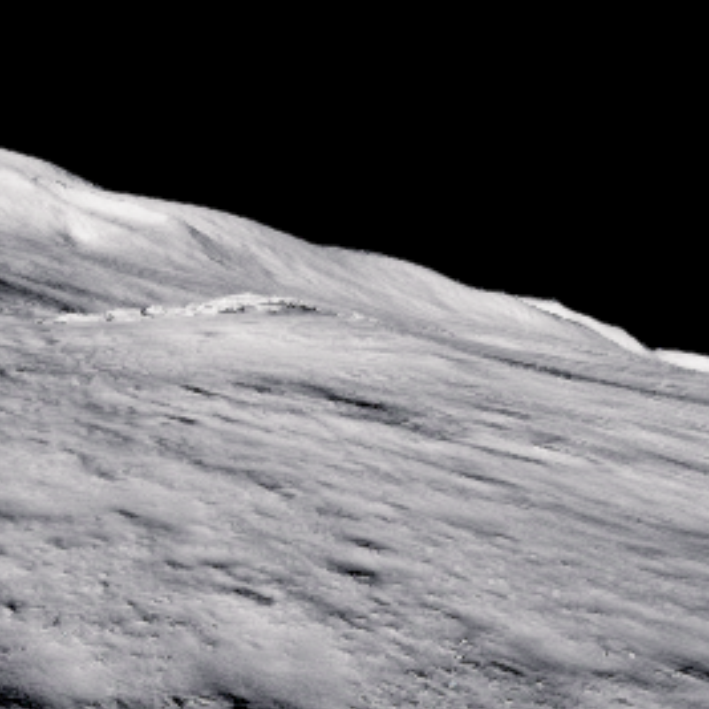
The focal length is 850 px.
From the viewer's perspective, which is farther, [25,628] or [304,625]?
[304,625]

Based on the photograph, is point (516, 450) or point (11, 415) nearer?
point (11, 415)

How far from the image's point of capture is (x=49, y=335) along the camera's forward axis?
93.6 ft

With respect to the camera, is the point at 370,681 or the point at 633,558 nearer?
the point at 370,681

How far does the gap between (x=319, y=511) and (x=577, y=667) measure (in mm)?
4305

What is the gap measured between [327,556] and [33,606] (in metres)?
3.24

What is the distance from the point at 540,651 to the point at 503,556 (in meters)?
2.56

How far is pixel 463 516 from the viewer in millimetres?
12090

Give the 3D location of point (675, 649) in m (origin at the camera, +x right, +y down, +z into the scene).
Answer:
(2.84, 2.52, 8.51)

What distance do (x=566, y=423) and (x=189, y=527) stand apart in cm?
1313

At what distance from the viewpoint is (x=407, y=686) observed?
6884 mm

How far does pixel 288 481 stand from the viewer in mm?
12708

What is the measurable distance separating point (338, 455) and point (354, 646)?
7.65 metres

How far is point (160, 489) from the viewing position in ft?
37.3

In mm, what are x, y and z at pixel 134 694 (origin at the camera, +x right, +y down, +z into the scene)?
(-1503, 2200, 6204)

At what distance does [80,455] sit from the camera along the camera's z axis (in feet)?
42.0

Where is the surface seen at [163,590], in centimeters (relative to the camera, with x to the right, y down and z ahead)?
(-173, 201, 804)

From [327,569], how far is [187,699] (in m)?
3.09

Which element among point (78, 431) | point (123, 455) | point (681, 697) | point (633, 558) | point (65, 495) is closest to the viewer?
point (681, 697)

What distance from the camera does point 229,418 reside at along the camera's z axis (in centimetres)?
1726

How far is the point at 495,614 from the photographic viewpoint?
341 inches

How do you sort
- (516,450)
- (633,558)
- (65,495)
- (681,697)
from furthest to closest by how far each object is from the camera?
(516,450) → (633,558) → (65,495) → (681,697)

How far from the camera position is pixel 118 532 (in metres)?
9.51
